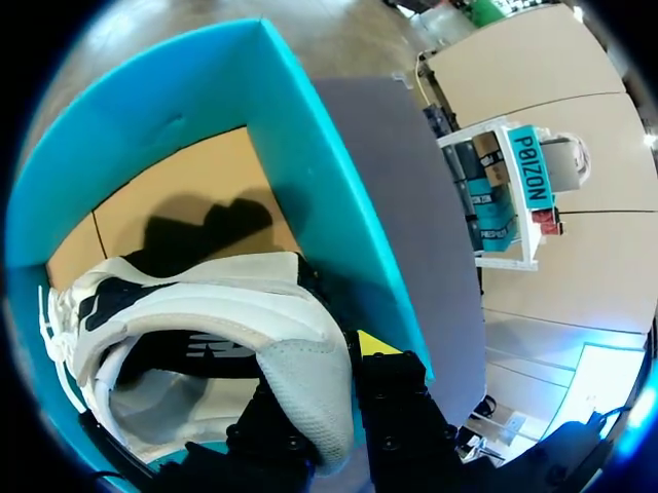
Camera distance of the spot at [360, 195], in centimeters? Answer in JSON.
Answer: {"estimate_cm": 10.5}
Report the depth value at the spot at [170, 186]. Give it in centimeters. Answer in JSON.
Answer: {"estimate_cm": 15.9}
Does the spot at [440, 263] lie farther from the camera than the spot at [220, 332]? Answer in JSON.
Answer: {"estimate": true}
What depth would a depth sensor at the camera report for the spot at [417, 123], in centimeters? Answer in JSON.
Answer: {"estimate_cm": 32.2}
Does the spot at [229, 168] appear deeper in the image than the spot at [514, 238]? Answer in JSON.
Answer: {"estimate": false}
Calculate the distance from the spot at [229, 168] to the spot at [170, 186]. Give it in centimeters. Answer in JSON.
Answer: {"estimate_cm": 6.8}
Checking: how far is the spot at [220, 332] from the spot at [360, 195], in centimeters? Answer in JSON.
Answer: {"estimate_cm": 8.7}
